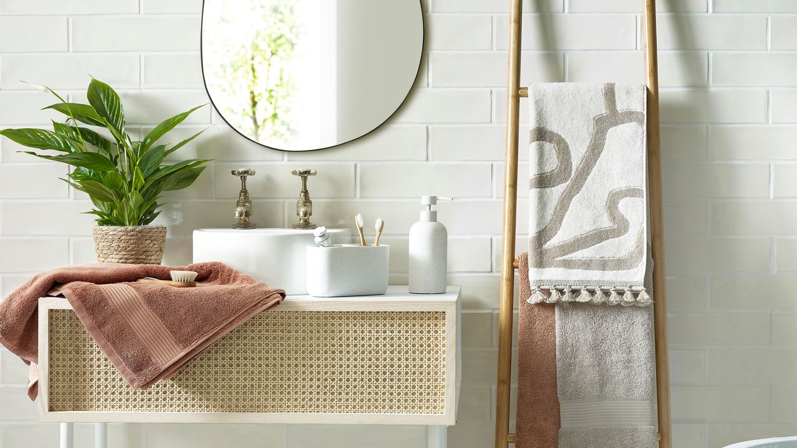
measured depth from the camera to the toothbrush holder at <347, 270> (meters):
1.41
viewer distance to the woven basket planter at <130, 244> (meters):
1.51
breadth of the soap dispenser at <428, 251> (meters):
0.07
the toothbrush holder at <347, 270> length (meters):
0.15
